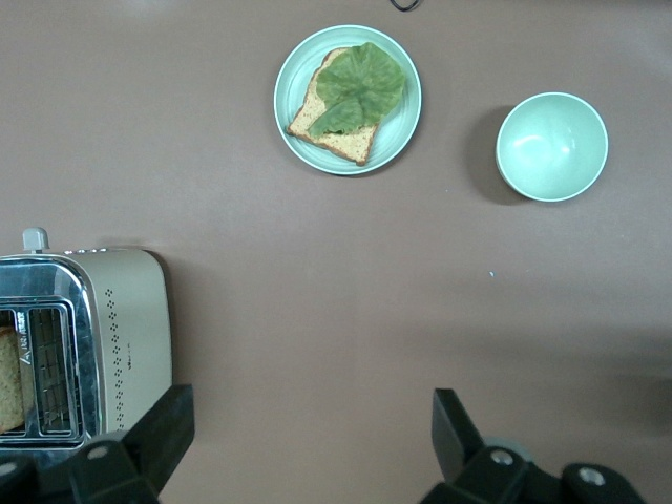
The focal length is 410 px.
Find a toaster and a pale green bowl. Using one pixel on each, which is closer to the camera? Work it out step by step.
Toaster: pixel (85, 310), depth ≈ 43.2 cm
Pale green bowl: pixel (551, 139), depth ≈ 54.1 cm
Depths: 43.2 < 54.1
Answer: toaster
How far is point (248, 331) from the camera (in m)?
0.602
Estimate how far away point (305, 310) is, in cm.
59.4
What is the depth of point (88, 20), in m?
0.590
